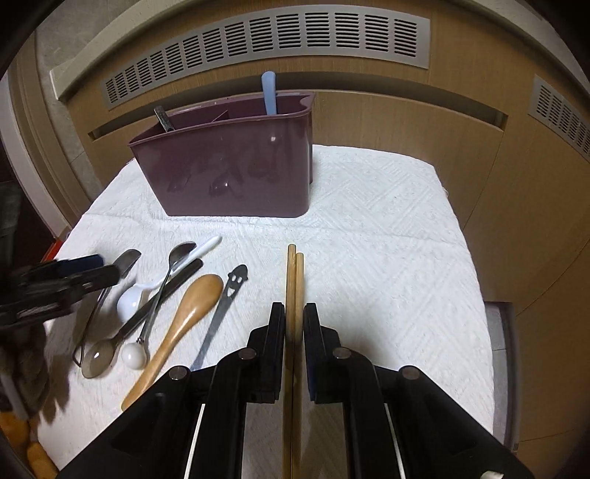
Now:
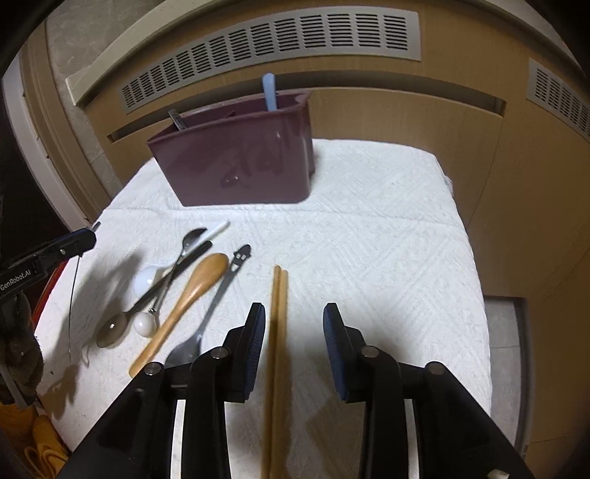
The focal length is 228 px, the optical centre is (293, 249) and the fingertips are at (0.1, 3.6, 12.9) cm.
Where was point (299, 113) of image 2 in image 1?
[305, 119]
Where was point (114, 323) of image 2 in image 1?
[98, 352]
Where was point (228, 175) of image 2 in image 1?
[217, 182]
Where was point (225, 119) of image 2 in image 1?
[220, 122]
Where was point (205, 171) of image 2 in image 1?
[192, 177]
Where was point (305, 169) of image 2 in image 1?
[307, 180]
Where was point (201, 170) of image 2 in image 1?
[188, 175]
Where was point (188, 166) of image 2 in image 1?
[173, 170]
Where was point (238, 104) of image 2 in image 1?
[231, 103]
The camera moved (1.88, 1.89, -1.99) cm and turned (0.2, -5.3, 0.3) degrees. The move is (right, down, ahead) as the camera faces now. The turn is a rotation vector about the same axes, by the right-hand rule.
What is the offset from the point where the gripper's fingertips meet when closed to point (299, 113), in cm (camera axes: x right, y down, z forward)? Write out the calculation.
Same point in image 1: (305, 119)
Lens distortion: noticeable, but triangulation still works here
Without the rotation = (305, 119) rotated by (-0.2, 5.3, -0.3) degrees = (326, 119)
Disparity in x = 326 − 299 = 27 px
Pixels from centre = 326 − 293 = 33 px
Depth = (focal length × move right − pixels from centre × move ahead) / disparity = (228 × 1.88 − 33 × (-1.99)) / 27 = (428.64 − (-65.67)) / 27 = 494.31 / 27 = 18.3 cm
Right of the camera ≈ 0.5 cm
Down from the camera ≈ -12.6 cm
From the fingertips = (right, down, depth) − fingertips = (0.5, -12.6, 18.3) − (0.1, 3.6, 12.9) = (0.4, -16.2, 5.4) cm
Between the fingers? no
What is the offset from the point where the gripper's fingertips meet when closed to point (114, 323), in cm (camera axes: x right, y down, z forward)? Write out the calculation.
Same point in image 1: (98, 352)
Lens distortion: too large to triangulate
Depth ≈ 16.8 cm
Right of the camera ≈ -18.2 cm
Down from the camera ≈ 7.5 cm
From the fingertips = (right, down, depth) − fingertips = (-18.2, 7.5, 16.8) − (0.1, 3.6, 12.9) = (-18.3, 3.9, 3.9) cm
Between the fingers? no
